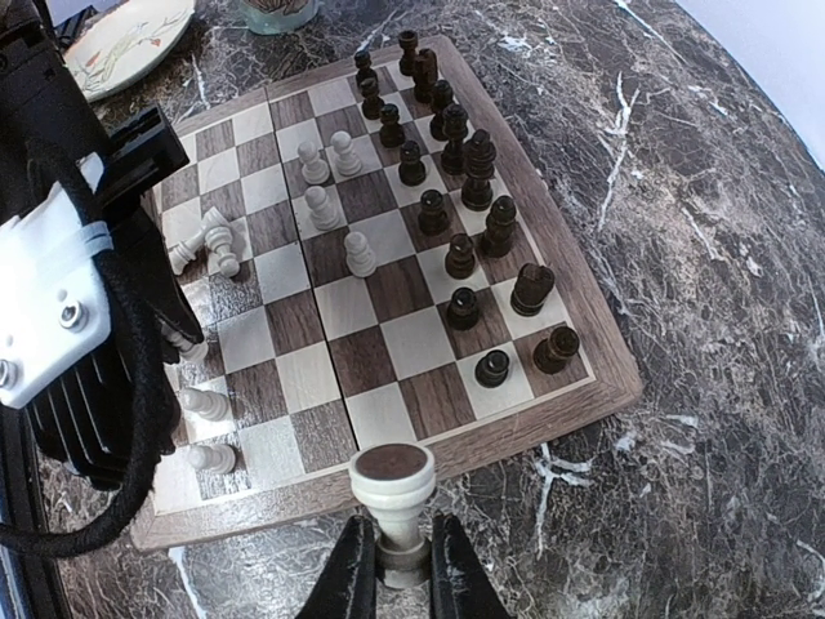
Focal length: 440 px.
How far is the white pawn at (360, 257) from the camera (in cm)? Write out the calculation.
True size ~ 2.3 cm
Opposite edges: (358, 233), (363, 276)
Size in the image = sqrt((363 - 358)**2 + (276 - 233)**2) = 43 px
Distance from the camera = focal length * true size / size in the image = 440 * 2.3 / 43 = 23.5 cm
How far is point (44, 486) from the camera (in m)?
0.227
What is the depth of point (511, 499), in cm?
21.3
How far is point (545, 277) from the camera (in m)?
0.184
